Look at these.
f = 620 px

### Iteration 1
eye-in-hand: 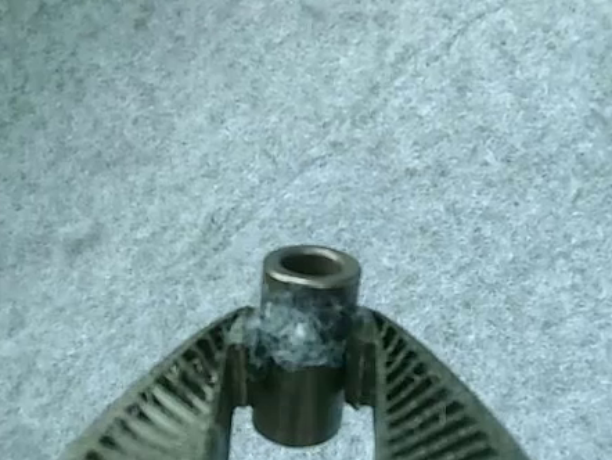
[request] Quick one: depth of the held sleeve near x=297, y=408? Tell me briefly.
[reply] Somewhere near 4.5 in.

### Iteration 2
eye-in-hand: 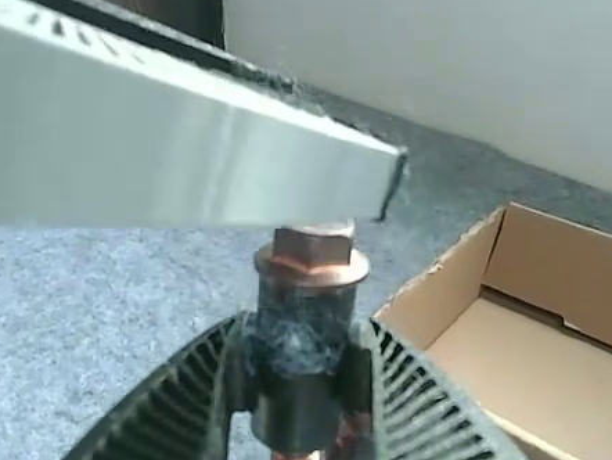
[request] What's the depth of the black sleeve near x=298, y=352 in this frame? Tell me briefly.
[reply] Looks like 4.1 in.
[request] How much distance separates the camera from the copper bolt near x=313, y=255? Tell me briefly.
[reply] 4.0 in.

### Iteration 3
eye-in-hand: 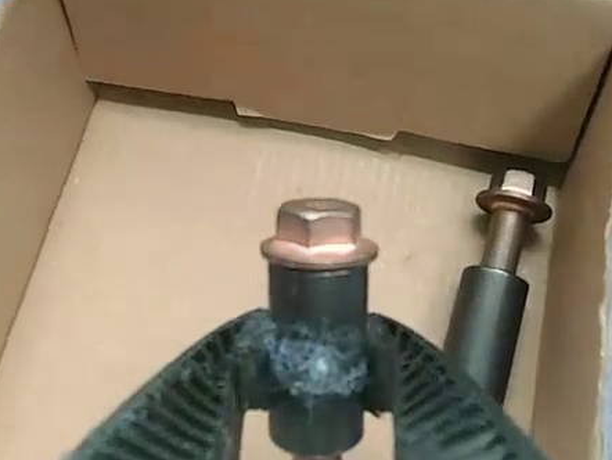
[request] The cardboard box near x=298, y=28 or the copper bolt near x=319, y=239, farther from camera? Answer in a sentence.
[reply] The cardboard box is farther.
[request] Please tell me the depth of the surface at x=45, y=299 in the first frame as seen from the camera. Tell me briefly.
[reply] Approximately 9.7 in.

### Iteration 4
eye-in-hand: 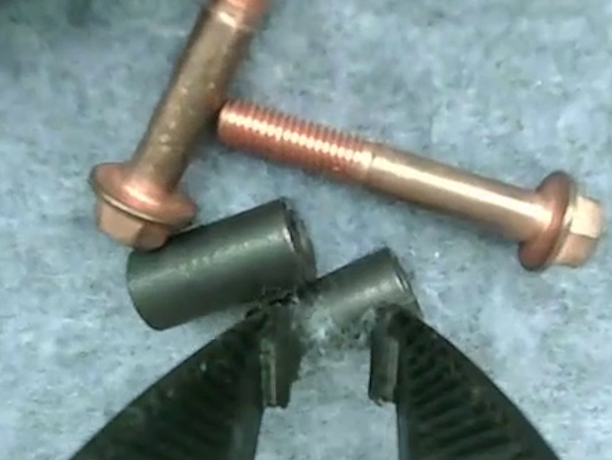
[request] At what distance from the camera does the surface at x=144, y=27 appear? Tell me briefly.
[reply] Looks like 4.4 in.

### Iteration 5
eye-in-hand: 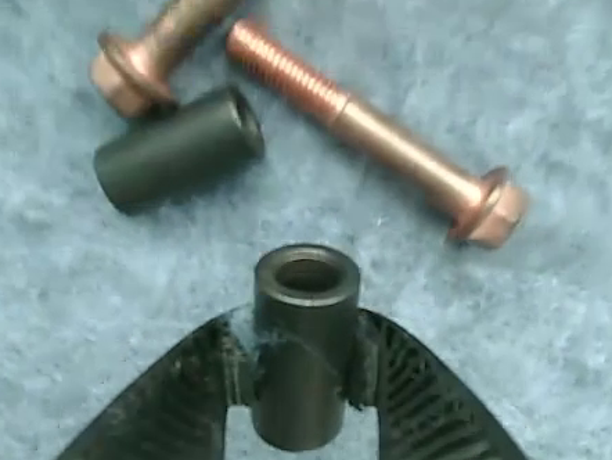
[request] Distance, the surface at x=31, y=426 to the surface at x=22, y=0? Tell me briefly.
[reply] Approximately 4.3 in.
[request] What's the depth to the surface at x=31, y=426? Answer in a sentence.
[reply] It's 6.9 in away.
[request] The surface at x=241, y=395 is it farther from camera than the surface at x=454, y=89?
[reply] no

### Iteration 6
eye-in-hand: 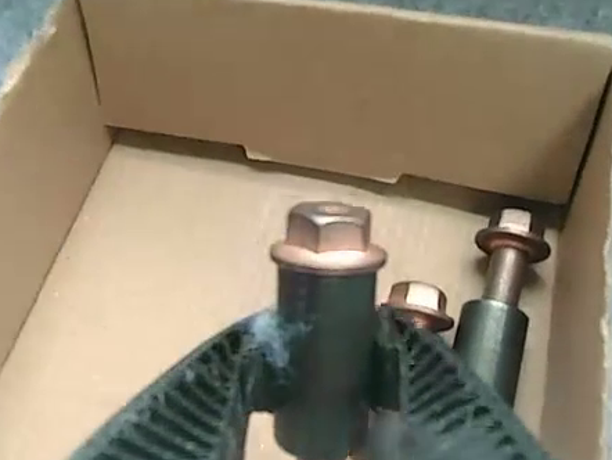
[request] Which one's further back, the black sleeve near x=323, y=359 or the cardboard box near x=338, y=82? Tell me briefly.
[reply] Looks like the cardboard box.
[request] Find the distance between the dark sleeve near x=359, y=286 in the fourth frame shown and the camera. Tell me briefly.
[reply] Looks like 4.7 in.
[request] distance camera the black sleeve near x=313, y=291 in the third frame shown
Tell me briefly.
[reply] Depth: 4.1 in.
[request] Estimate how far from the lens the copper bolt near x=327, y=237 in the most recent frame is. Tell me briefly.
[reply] About 4.2 in from the camera.
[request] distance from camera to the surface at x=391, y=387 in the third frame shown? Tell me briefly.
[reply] Depth: 4.1 in.
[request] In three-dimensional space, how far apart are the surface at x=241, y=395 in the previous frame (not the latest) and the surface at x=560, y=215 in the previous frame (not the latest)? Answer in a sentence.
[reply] I get 3.3 in.
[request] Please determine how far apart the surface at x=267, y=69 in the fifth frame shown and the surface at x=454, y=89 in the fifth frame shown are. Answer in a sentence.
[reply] My estimate is 1.6 in.
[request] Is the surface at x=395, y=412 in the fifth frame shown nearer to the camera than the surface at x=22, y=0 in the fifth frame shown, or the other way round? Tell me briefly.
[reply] the surface at x=395, y=412 in the fifth frame shown
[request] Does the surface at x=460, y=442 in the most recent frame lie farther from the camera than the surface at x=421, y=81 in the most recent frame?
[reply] no
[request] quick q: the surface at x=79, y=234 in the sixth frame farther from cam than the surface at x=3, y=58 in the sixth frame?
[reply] no
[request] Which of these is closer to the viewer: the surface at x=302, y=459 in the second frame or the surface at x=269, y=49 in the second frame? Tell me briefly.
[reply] The surface at x=302, y=459 in the second frame, I think.
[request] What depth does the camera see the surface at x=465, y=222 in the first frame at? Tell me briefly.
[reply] 8.3 in or so.
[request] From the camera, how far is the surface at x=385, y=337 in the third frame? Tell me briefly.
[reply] 4.4 in, roughly.
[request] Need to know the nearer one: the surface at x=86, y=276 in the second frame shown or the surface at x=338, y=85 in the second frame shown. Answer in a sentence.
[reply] That would be the surface at x=86, y=276 in the second frame shown.
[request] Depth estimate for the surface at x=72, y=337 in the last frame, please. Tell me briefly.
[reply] Estimated at 7.3 in.
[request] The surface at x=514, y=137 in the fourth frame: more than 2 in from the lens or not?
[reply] yes
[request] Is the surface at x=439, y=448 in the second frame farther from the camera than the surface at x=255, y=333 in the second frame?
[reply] no
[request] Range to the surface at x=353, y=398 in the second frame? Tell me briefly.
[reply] 4.4 in or so.
